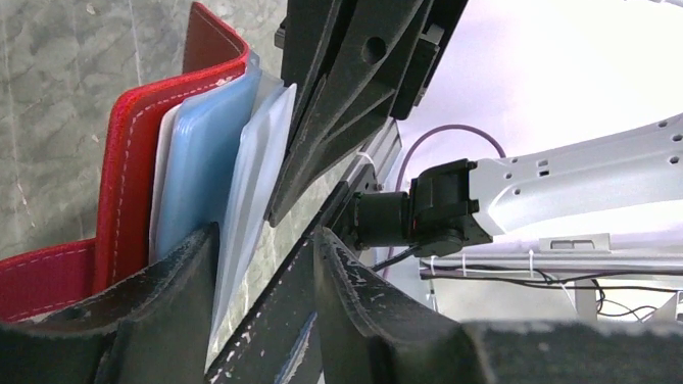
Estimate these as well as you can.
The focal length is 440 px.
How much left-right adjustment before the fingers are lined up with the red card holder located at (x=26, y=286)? 7.1 cm left
